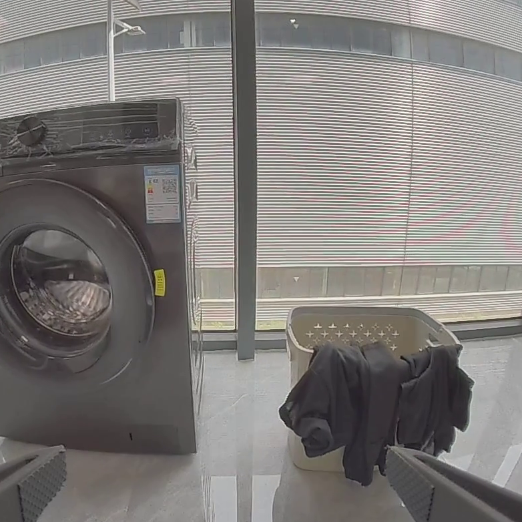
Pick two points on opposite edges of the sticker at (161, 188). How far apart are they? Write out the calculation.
Real size ≈ 10.9 cm
Edge pixels: (161, 165), (163, 222)
Size in pixels = √((163 − 161)² + (222 − 165)²) = 57 px
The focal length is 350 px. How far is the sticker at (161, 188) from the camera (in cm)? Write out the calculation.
Depth = focal length × real size / size in pixels = 350 × 10.9 / 57 = 66.9 cm
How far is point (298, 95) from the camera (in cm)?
117.8
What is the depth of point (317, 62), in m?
1.14
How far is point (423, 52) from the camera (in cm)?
110.3
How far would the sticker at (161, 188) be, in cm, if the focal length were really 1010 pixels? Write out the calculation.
Depth = focal length × real size / size in pixels = 1010 × 10.9 / 57 = 193.1 cm
